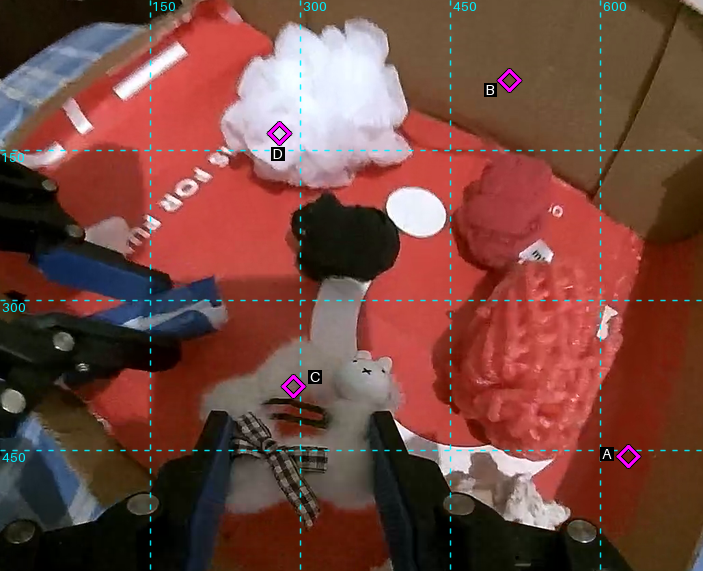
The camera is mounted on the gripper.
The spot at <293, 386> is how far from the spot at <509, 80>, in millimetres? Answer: 197 millimetres
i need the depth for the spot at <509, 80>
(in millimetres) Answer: 204 millimetres
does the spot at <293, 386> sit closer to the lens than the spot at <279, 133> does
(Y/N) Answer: Y
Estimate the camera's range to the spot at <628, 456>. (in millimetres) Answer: 137 millimetres
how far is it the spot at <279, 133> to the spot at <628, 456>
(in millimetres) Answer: 208 millimetres
